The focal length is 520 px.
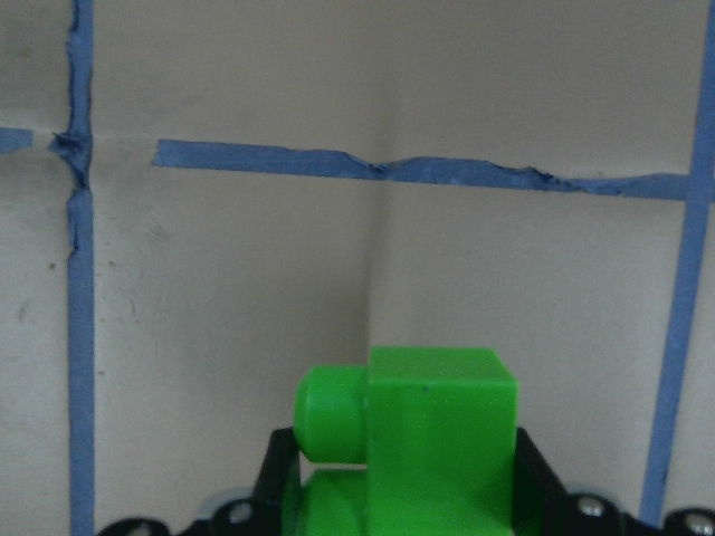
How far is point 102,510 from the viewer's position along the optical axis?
0.712ft

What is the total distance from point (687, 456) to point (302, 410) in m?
0.180

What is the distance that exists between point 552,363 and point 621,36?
13.0cm

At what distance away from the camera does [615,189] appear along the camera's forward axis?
8.05 inches

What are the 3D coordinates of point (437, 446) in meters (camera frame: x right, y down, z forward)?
(0.020, 0.046, 0.134)

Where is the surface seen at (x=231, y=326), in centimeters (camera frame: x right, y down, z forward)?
(-5.1, 2.3, 20.8)

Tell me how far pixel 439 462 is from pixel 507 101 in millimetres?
136

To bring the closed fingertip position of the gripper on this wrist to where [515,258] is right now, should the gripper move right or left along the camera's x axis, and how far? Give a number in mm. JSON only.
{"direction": "right", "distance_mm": 50}

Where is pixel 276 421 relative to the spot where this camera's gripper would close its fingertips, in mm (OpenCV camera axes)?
(-46, 5, 53)

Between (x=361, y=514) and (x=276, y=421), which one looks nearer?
(x=361, y=514)

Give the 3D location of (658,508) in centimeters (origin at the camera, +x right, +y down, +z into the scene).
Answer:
(12.9, 10.4, 22.3)

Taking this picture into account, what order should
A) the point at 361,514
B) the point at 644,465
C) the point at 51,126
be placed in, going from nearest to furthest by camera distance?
the point at 361,514 → the point at 51,126 → the point at 644,465

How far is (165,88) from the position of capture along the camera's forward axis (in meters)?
0.194

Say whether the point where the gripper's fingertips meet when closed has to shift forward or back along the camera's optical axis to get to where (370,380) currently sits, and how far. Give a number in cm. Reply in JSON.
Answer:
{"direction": "back", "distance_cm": 2.5}

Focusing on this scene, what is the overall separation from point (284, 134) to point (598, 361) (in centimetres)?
15.6

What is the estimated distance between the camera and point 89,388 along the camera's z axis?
0.687ft

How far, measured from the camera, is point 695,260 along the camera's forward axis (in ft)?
0.687

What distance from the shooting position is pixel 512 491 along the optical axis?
13.8 cm

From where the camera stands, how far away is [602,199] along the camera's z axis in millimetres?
205

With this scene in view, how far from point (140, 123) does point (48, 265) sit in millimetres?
66

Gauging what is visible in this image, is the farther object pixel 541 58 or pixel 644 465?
pixel 644 465

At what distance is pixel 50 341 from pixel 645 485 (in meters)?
0.254

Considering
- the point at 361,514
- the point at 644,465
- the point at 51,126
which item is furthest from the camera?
the point at 644,465

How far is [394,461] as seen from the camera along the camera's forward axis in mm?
136

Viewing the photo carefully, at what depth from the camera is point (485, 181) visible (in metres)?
0.203

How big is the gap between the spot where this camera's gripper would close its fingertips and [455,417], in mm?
35
